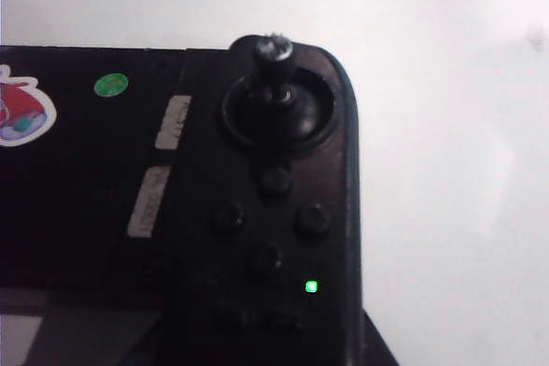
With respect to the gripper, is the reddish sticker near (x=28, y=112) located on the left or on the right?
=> left
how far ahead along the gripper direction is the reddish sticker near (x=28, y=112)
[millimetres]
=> 49 mm
